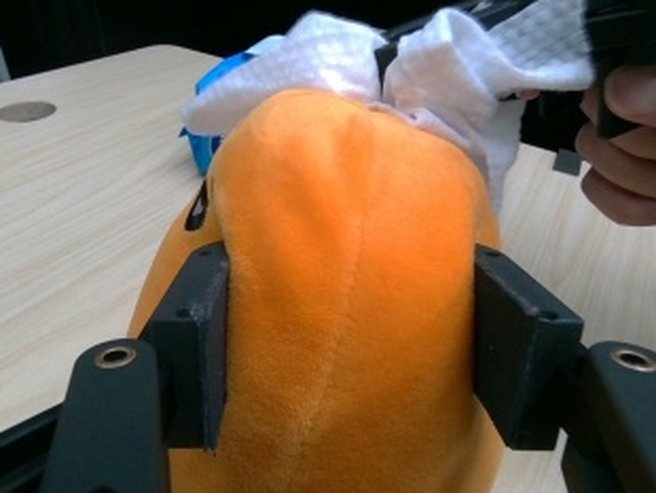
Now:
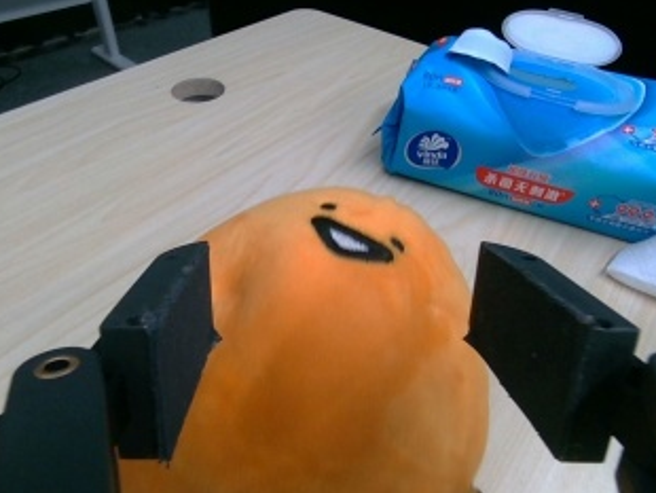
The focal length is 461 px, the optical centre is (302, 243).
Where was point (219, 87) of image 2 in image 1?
[50, 109]
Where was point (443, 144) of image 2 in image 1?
hidden
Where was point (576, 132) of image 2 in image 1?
hidden
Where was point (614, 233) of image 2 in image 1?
hidden
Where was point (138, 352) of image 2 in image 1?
on the gripper
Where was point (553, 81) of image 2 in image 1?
hidden
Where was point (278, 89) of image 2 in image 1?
[112, 109]
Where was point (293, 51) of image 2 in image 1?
[139, 78]
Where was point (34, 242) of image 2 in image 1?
out of view
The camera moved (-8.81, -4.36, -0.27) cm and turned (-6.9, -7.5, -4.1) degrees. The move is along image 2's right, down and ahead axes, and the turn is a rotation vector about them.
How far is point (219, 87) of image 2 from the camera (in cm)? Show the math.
Match in image 1: (50, 109)
Lens distortion: small
Corrected for the turn = (50, 109) rotated by (6.9, 7.5, 4.1) degrees = (126, 41)
Shift in x = 126 − 219 = -93 px
Pixels from centre = 126 − 302 = -176 px
Depth = (focal length × move right − pixels from centre × move ahead) / shift = (461 × (-8.81) − (-176) × (-0.27)) / (-93) = (-4061.41 − 47.52) / (-93) = -4108.93 / (-93) = 44.2 cm
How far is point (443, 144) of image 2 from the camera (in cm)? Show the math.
Match in image 1: hidden, so can't triangulate
Depth by eye ≈ 30.6 cm
